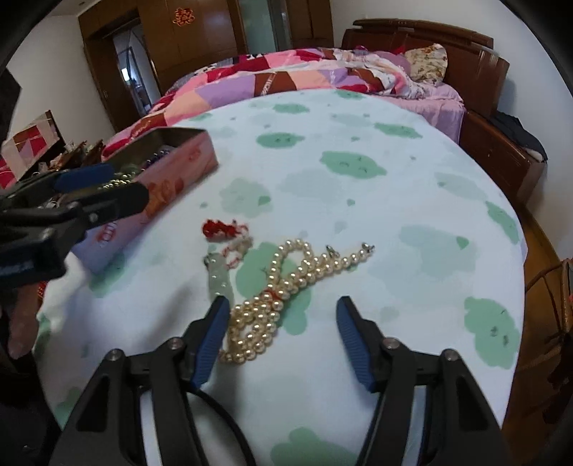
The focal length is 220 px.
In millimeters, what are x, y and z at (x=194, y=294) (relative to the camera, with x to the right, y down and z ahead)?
(-60, 35, 144)

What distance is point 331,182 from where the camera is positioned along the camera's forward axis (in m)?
0.196

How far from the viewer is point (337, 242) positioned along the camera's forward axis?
6.07 inches

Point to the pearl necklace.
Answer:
(279,298)

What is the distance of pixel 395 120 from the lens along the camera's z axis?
26.4 centimetres

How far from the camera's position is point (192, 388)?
6.2 cm

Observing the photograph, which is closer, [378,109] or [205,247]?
[205,247]

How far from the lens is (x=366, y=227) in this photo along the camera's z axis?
158 millimetres

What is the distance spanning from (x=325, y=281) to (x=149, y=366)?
11.0 cm

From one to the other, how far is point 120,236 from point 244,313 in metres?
0.151

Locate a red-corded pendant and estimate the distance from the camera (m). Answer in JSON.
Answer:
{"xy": [224, 265], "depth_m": 0.152}

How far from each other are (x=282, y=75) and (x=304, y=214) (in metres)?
0.936

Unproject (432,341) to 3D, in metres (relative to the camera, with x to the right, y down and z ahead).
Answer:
(0.088, 0.056, 0.096)

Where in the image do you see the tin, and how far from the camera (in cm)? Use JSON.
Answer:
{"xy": [161, 186], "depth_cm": 19.7}

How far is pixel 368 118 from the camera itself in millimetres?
273

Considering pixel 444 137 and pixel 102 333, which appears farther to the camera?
pixel 444 137

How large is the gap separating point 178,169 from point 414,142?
287mm

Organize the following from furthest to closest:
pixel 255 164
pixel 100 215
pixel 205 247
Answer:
pixel 255 164
pixel 205 247
pixel 100 215

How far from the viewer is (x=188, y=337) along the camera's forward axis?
80 mm

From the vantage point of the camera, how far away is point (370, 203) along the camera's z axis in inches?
6.79
